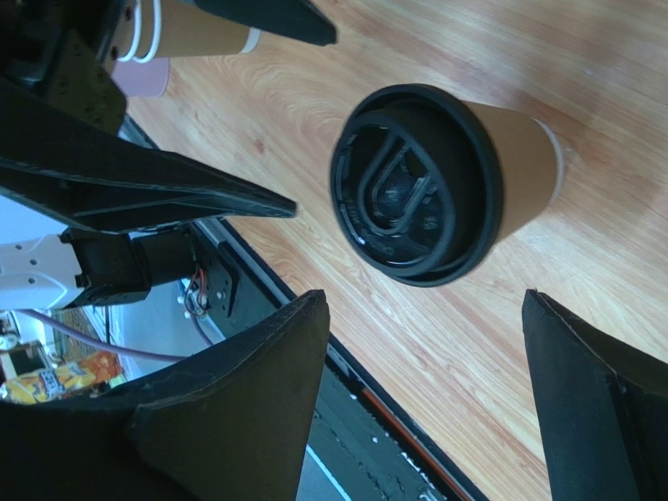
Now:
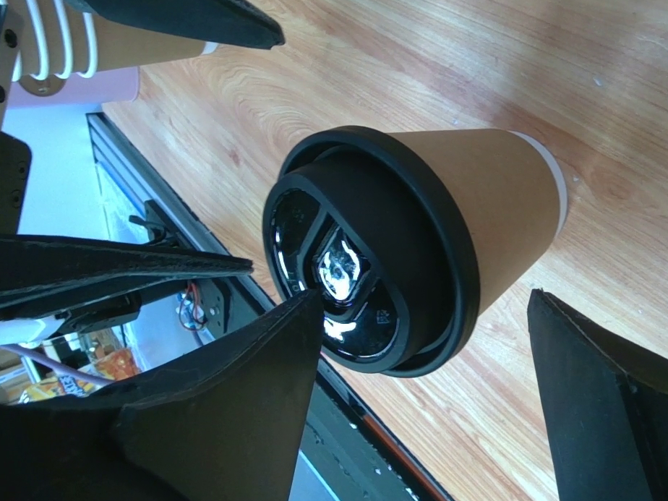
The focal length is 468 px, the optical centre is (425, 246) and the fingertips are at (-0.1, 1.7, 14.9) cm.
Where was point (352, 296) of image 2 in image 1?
[403, 213]
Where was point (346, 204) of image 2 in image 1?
[417, 133]
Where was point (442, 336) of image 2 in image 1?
[465, 254]
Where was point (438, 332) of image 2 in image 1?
[463, 250]
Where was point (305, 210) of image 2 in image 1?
[373, 143]
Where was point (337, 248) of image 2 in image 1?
[397, 173]
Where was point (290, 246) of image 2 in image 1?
[355, 175]
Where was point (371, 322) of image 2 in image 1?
[418, 229]
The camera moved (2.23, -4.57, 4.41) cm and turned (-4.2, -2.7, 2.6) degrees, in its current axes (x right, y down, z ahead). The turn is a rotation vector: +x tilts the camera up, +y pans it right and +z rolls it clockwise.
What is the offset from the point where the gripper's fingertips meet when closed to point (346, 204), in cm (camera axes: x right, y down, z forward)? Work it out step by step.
In image 1: (417, 133)
Lens distortion: small
Corrected for the turn = (417, 133) rotated by (4.2, 2.7, -2.6) degrees = (433, 96)
Parallax in y = 96 − 204 = -108 px
Pixels from centre = 96 − 246 = -150 px
Depth = (focal length × move down − pixels from centre × move ahead) / parallax = (468 × (-4.57) − (-150) × 4.41) / (-108) = (-2138.76 − (-661.5)) / (-108) = -1477.26 / (-108) = 13.7 cm
Right of the camera = (x − centre x) × depth / focal length = (346 − 425) × 13.7 / 468 = -2.3 cm
Down from the camera = (y − centre y) × depth / focal length = (204 − 246) × 13.7 / 468 = -1.2 cm
From the fingertips = (right, down, depth) − fingertips = (-2.3, -1.2, 13.7) − (-0.1, 1.7, 14.9) = (-2.2, -2.9, -1.2) cm
Would the fingertips close on that exact spot? no
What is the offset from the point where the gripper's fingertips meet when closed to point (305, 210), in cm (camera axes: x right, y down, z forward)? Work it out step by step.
In image 1: (373, 143)
Lens distortion: small
Corrected for the turn = (373, 143) rotated by (4.2, 2.7, -2.6) degrees = (389, 109)
Parallax in y = 109 − 210 = -101 px
Pixels from centre = 109 − 246 = -137 px
Depth = (focal length × move down − pixels from centre × move ahead) / parallax = (468 × (-4.57) − (-137) × 4.41) / (-101) = (-2138.76 − (-604.17)) / (-101) = -1534.59 / (-101) = 15.2 cm
Right of the camera = (x − centre x) × depth / focal length = (305 − 425) × 15.2 / 468 = -3.9 cm
Down from the camera = (y − centre y) × depth / focal length = (210 − 246) × 15.2 / 468 = -1.2 cm
From the fingertips = (right, down, depth) − fingertips = (-3.9, -1.2, 15.2) − (-0.1, 1.7, 14.9) = (-3.8, -2.9, 0.3) cm
Would the fingertips close on that exact spot? no
